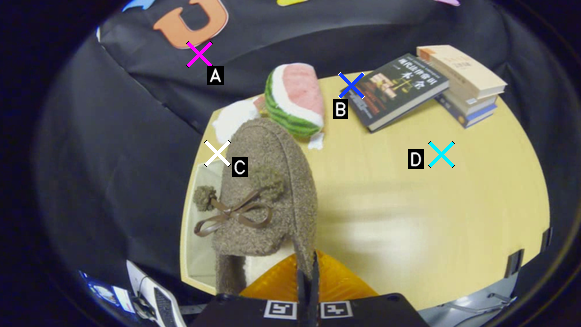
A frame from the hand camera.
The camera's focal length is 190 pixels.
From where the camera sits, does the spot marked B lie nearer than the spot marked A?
Yes.
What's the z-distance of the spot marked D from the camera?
Approximately 32.9 cm.
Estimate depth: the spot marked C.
Approximately 61.9 cm.
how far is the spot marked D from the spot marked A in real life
Approximately 92.8 cm.
